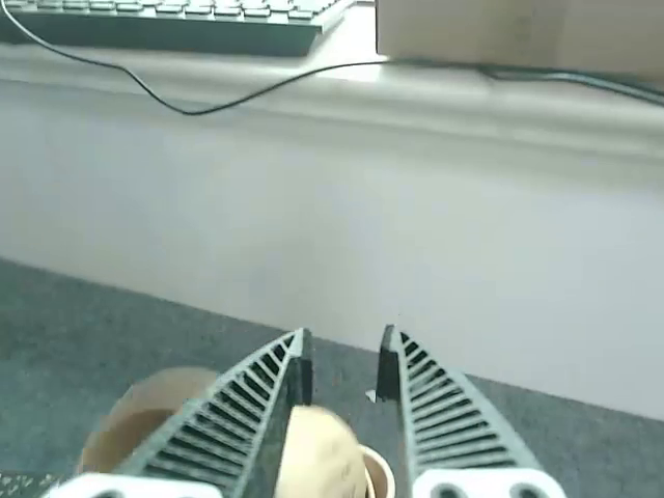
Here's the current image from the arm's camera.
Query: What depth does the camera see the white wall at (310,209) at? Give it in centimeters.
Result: 38.9
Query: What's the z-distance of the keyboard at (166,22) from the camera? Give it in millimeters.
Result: 311
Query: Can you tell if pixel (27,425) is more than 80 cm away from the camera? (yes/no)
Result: No
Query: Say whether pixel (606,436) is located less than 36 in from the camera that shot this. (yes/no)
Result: Yes
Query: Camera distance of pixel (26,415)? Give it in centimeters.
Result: 41.1
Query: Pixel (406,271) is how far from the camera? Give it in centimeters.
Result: 39.4
